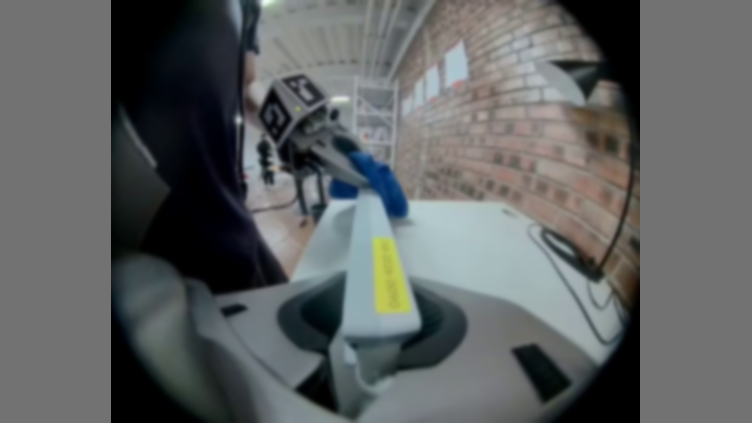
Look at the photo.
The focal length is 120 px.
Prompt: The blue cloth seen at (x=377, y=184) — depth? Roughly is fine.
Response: about 172 millimetres

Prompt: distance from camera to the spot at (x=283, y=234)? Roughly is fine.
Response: about 1276 millimetres

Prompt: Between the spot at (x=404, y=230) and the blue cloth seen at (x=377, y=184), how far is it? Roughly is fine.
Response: about 86 millimetres

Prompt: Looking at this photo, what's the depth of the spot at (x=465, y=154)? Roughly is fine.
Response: about 529 millimetres

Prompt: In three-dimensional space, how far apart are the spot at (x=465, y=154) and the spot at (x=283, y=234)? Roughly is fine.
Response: about 1822 millimetres

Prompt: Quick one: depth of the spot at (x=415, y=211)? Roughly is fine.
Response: about 259 millimetres

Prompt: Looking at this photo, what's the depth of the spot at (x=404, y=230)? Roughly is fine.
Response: about 196 millimetres

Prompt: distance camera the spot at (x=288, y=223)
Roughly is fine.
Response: about 1488 millimetres

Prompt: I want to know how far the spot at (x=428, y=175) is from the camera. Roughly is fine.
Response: about 917 millimetres

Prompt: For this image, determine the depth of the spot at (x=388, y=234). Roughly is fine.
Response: about 101 millimetres

